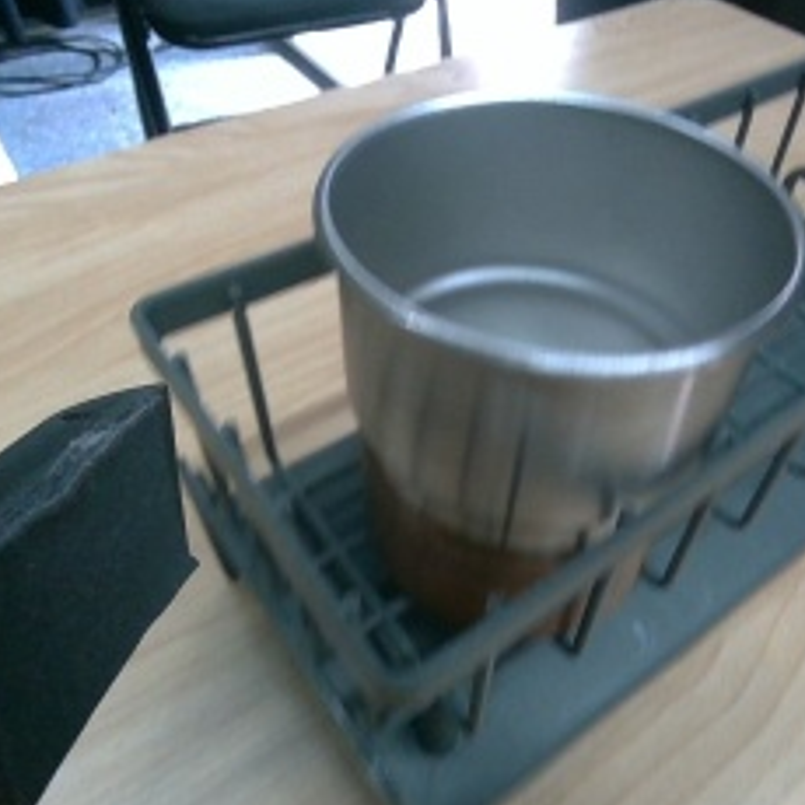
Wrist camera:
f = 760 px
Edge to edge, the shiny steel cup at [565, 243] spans 73mm.
